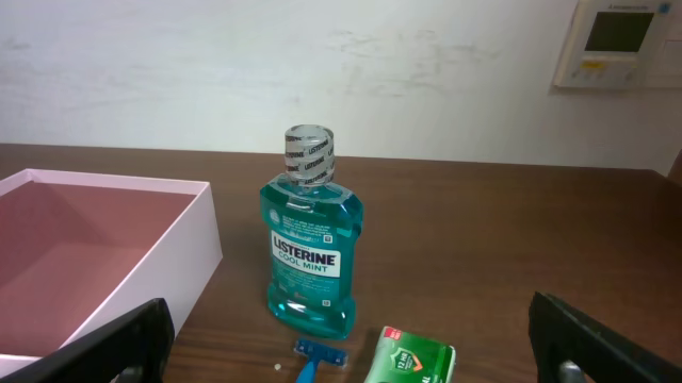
which way to nudge the arm for the green packet, left or right
Answer in a sentence.
For the green packet, it's right.

gripper to the blue razor: go left or go right? Tell me briefly.
Left, as far as I can tell.

What forward distance along the gripper's pointing direction separates the fingertips from the blue razor? Use metres. Tell me briefly.
Approx. 0.122 metres.

